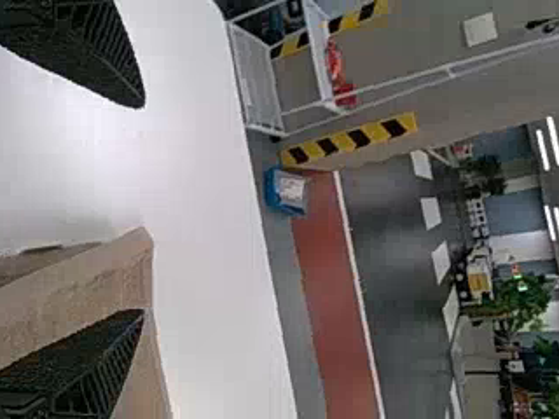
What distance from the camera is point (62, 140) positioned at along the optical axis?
0.30 m

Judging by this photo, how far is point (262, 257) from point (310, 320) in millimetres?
1865

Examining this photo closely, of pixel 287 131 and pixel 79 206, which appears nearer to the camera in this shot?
pixel 79 206

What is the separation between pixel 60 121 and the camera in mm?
302

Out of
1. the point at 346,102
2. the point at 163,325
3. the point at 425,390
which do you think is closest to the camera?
the point at 163,325

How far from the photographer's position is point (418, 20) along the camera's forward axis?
182.4 cm

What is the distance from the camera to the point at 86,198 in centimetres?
30.7

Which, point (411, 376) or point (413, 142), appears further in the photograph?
point (411, 376)

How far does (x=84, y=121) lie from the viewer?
319mm

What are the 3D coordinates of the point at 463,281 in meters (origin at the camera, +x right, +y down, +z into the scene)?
(4.057, 1.598, 8.116)

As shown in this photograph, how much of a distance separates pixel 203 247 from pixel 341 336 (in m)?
2.39

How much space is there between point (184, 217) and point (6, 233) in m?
0.16

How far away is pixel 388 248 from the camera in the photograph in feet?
13.24

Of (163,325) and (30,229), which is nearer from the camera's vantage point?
(30,229)

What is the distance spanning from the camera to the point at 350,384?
8.420 feet

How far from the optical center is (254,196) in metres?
0.49

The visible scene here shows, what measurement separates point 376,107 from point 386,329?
2.31 metres

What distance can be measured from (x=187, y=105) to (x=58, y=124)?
151 mm

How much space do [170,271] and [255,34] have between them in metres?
2.21

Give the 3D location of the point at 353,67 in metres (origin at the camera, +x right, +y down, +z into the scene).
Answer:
(0.399, -0.763, 2.002)

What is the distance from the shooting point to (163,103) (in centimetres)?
39.5

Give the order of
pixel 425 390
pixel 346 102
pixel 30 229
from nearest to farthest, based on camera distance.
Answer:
pixel 30 229 → pixel 346 102 → pixel 425 390

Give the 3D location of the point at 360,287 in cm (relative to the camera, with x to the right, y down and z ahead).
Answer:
(66.8, 63.8, 307.8)
